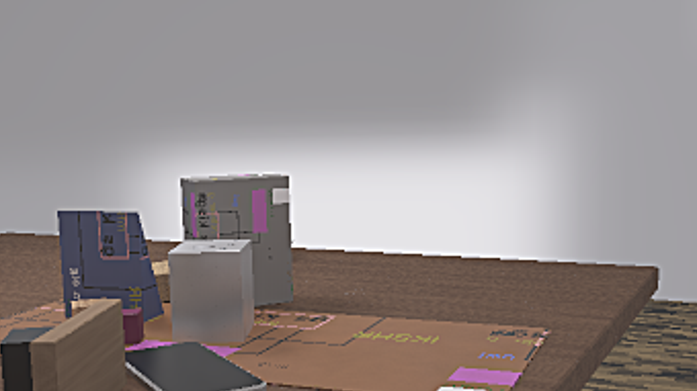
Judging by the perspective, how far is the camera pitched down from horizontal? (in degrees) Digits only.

5

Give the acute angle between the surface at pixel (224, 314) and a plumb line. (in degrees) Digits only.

0

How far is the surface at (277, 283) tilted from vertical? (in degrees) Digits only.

0

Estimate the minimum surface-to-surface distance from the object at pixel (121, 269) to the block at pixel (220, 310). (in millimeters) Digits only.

46

